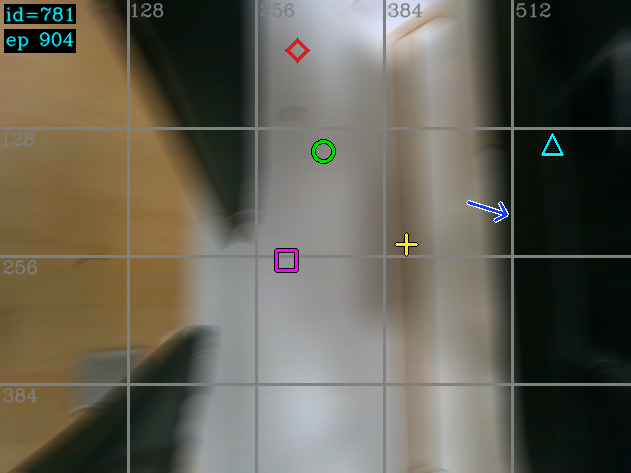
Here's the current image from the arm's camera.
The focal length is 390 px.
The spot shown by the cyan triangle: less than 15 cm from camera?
Yes.

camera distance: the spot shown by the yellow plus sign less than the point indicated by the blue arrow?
No.

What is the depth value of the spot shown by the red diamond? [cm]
It's about 27.1 cm away.

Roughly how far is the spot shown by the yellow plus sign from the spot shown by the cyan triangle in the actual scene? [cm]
approx 22.8 cm

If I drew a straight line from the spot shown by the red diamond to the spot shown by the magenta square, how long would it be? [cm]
Somewhere around 14.7 cm.

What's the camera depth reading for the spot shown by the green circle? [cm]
That's 27.3 cm.

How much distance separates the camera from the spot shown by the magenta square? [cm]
24.5 cm from the camera.

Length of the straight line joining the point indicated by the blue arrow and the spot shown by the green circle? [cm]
It comes to 19.9 cm.

